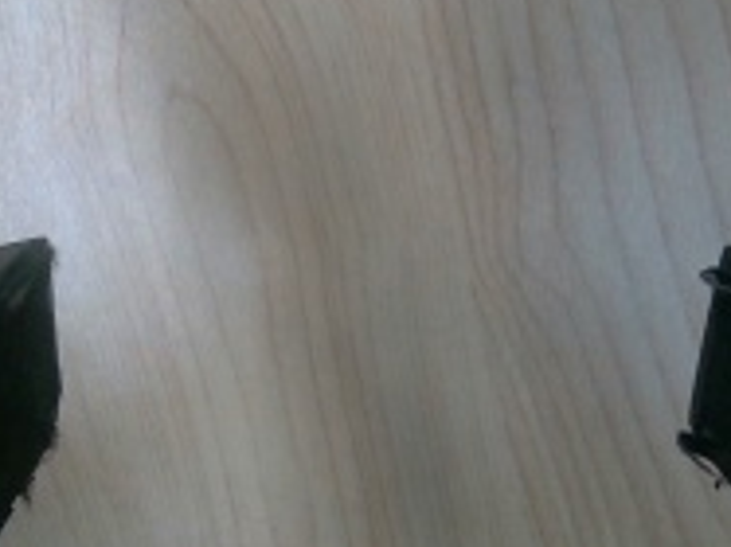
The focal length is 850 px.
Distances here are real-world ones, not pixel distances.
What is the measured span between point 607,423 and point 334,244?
6.8 cm

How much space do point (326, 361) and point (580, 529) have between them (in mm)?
66

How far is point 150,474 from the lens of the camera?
0.169m

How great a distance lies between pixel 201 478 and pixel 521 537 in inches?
2.68

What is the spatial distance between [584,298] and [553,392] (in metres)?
0.020

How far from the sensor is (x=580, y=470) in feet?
0.593

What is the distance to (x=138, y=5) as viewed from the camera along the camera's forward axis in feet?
0.485

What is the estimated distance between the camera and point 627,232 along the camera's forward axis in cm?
16.9

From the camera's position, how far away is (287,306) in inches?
6.47

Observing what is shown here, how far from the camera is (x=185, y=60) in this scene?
0.151m

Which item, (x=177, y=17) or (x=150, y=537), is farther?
(x=150, y=537)

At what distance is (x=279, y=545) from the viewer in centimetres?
17.6

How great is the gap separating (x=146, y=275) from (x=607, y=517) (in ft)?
0.355

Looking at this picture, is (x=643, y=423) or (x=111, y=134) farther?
(x=643, y=423)

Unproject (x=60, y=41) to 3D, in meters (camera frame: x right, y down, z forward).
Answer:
(-0.055, -0.042, 0.147)

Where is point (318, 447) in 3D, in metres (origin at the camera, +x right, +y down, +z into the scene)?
(-0.010, 0.035, 0.172)

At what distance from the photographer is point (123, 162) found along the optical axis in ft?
0.504

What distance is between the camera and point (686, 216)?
0.170m

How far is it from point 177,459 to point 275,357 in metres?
0.029

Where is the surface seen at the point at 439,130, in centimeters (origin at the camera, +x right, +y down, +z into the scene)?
(1.3, -2.7, 16.0)
